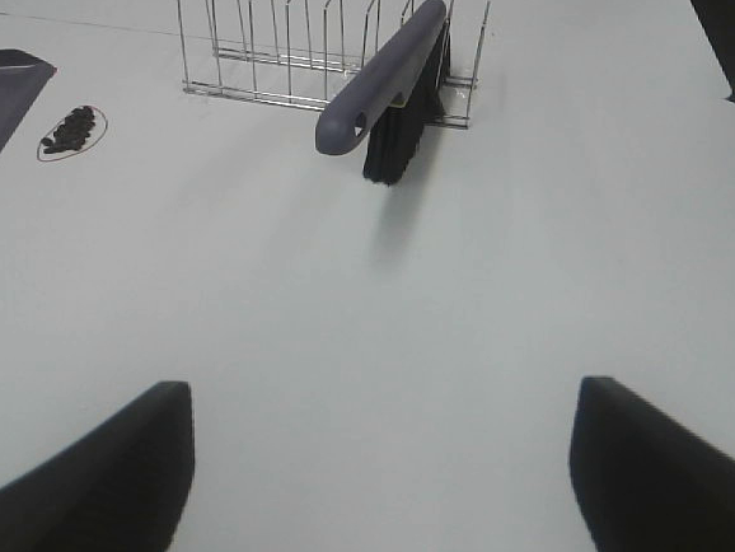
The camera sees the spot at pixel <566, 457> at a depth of 15.6 inches.
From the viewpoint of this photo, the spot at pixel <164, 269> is 19.3 inches away.
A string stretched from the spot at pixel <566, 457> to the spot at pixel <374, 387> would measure 5.0 inches.
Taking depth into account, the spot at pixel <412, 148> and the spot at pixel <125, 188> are 10.1 inches apart.
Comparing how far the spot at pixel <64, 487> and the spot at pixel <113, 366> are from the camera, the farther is the spot at pixel <113, 366>.
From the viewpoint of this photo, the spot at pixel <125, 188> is 21.7 inches away.
